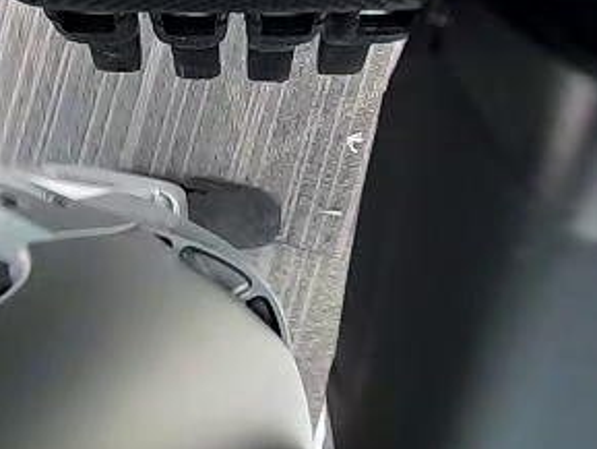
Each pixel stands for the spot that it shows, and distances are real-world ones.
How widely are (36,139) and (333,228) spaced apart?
1.063 ft

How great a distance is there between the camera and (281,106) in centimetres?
63.8

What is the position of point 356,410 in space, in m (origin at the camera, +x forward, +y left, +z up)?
(0.072, -0.006, -0.021)

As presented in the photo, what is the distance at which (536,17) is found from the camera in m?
0.050

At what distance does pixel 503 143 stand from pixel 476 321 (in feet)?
0.047

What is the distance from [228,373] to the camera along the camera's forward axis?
98 millimetres

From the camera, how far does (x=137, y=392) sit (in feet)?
0.275

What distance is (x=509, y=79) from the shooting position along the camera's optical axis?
0.048m

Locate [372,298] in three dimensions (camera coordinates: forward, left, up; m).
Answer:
(0.069, -0.008, -0.008)

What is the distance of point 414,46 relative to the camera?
6.3cm

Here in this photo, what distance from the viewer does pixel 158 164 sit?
62.3cm

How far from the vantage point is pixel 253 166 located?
640 mm

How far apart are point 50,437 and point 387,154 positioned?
0.164 feet

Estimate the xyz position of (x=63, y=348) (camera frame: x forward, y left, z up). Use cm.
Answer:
(8.2, 3.2, -1.7)

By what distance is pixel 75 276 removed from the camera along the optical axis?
0.100 m

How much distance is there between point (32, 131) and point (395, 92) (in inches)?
23.93

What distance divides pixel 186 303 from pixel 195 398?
0.026 meters

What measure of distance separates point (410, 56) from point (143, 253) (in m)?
0.078
